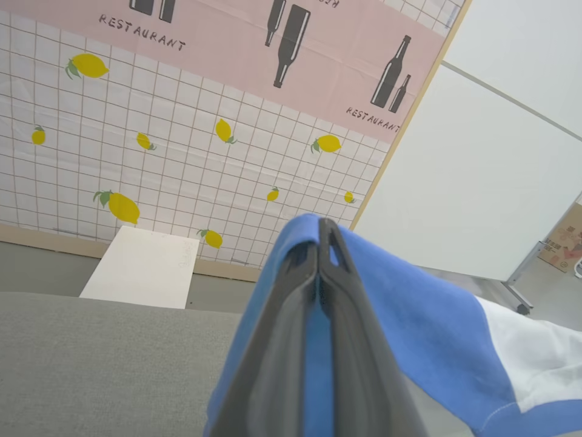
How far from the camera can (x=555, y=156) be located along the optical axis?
1132 mm

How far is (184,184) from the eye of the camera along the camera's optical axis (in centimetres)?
82.3

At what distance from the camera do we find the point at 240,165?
0.81 metres

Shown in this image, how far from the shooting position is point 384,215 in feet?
3.84

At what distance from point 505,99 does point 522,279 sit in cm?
148.0

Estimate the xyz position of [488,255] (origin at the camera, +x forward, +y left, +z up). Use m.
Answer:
(1.410, -0.987, -0.186)

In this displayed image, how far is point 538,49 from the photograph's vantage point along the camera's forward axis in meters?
0.88

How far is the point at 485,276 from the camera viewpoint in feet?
4.90

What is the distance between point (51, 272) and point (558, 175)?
1.89 metres

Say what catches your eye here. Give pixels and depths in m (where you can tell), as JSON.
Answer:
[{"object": "lemon-patterned tiled wall panel", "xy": [100, 139], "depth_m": 0.729}, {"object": "cardboard box", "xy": [569, 239], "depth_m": 2.208}, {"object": "garment", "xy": [434, 328]}]

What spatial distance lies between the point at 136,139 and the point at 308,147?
439 mm

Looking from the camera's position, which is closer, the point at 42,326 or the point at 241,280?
the point at 42,326

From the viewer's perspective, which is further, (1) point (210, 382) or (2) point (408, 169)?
(2) point (408, 169)

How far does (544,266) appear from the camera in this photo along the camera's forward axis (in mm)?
2219

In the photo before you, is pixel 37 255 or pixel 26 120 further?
pixel 37 255

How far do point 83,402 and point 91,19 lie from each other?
687 millimetres

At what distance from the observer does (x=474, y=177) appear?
1.13 metres

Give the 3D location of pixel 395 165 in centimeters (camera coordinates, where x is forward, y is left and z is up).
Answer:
(105.3, -38.5, 19.3)
